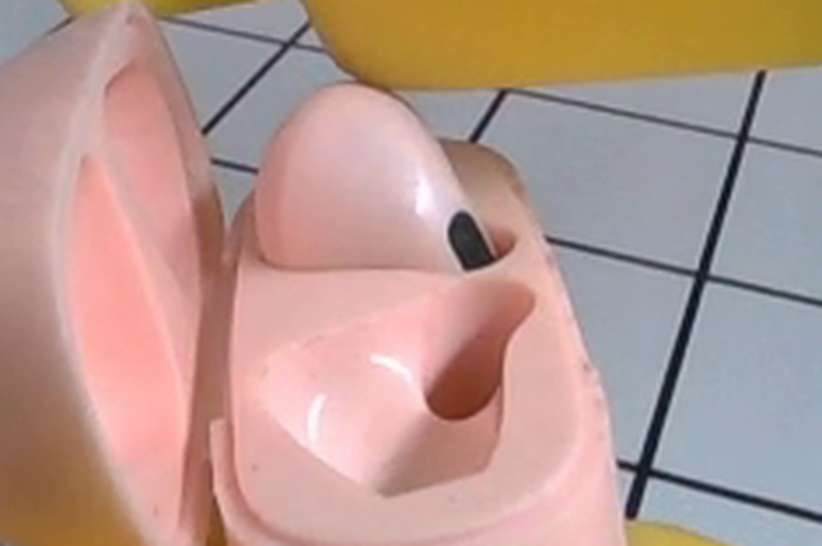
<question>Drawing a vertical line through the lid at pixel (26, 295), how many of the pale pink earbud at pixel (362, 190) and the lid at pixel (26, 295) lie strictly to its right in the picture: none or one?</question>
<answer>One</answer>
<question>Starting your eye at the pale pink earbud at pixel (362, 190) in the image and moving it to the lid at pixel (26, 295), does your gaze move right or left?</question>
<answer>Left</answer>
